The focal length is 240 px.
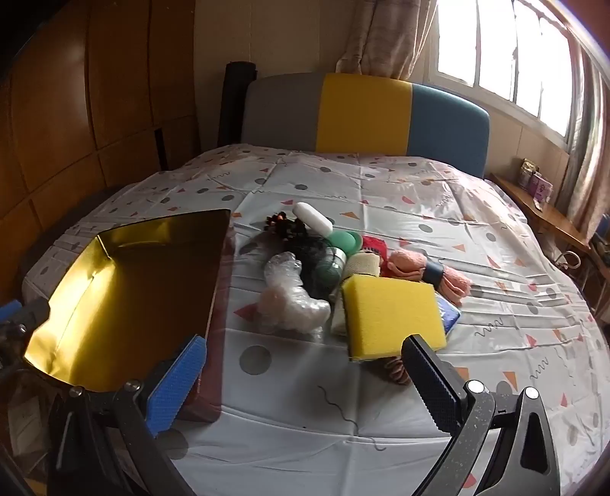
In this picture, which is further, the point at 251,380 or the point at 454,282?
the point at 454,282

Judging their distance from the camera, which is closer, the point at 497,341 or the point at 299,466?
the point at 299,466

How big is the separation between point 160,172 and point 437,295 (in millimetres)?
897

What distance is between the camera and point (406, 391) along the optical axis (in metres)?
0.186

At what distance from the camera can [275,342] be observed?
224mm

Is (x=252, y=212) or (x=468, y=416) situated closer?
(x=468, y=416)

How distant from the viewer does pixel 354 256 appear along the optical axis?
283 mm

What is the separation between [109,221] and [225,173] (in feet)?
1.129

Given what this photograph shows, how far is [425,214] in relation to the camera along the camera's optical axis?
457 mm

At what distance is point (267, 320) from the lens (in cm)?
22.8

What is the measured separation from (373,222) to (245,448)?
1.299ft

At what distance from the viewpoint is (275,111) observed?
86.9cm

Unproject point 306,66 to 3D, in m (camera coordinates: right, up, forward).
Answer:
(0.015, 1.030, 0.880)

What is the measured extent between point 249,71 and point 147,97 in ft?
1.827

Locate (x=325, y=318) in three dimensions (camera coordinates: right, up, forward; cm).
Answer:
(2.0, -4.8, 21.3)

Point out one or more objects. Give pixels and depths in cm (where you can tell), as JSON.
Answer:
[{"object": "yellow sponge", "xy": [392, 316], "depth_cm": 18.1}, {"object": "dark beaded hair tie", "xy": [284, 225]}, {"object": "patterned cloth", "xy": [457, 213], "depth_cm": 45.3}]

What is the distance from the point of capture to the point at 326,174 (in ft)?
1.929

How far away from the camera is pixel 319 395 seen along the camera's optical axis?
7.29 inches
